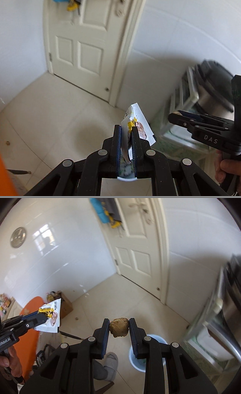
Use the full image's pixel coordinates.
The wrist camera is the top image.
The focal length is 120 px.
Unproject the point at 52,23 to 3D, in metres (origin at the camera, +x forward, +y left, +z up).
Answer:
(0.860, 0.668, 0.716)

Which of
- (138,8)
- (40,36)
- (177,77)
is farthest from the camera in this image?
(40,36)

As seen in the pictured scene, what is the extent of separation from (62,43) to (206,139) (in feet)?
4.039

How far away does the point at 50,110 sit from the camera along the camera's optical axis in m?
0.968

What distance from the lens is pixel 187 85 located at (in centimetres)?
66.6

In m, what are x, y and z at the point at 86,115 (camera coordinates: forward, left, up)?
(1.033, 0.303, -0.152)

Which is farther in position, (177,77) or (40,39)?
(40,39)

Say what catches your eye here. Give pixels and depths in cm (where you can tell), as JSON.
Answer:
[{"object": "cooker", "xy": [212, 92], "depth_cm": 41.0}, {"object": "white snack wrapper", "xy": [140, 124]}]

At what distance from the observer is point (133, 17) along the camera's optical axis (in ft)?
1.978

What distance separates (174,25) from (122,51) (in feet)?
1.272

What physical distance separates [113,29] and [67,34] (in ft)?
1.544

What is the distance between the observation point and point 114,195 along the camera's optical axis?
2.108 feet

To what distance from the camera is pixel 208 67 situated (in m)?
0.469

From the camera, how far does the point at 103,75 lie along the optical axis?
1016 millimetres

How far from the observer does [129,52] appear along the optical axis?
78.1cm

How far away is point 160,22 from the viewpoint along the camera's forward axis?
0.570 metres

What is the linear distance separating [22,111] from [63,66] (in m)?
0.639

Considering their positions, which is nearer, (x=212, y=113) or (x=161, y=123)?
(x=212, y=113)
